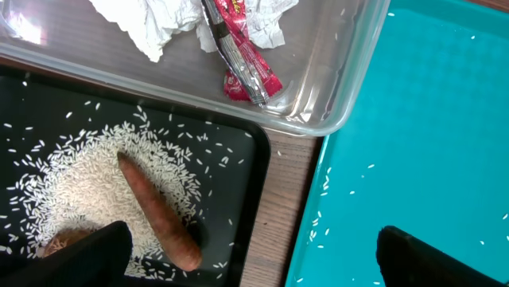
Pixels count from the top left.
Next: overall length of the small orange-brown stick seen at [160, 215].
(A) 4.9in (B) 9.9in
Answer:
A
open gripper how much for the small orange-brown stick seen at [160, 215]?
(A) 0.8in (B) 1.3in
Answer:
A
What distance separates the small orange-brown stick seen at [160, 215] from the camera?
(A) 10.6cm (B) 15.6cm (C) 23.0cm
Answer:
C
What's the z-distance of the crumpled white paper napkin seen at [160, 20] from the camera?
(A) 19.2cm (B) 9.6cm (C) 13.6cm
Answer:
A
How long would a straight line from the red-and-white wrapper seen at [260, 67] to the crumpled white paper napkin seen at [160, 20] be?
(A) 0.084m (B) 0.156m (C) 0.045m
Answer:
A
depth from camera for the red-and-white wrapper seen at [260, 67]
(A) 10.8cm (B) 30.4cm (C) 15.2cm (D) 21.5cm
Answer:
D
